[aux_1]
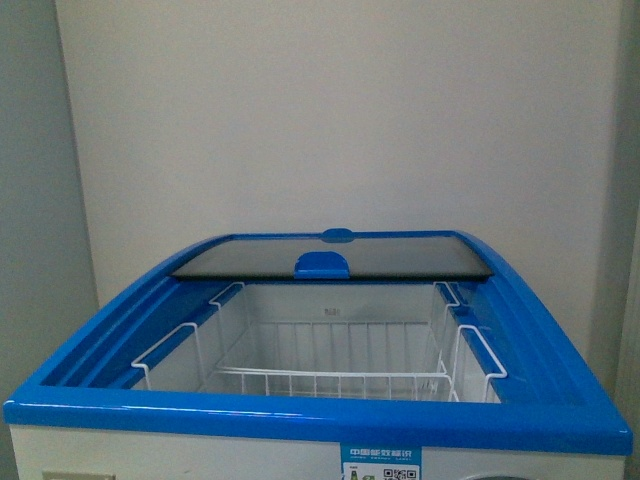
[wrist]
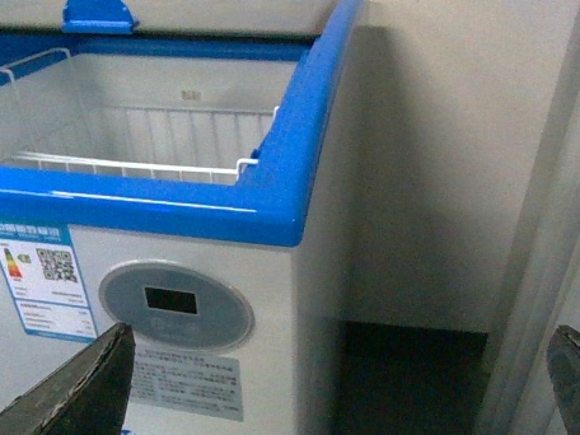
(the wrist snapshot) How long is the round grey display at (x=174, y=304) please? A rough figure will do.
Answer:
It comes to about 10 cm.
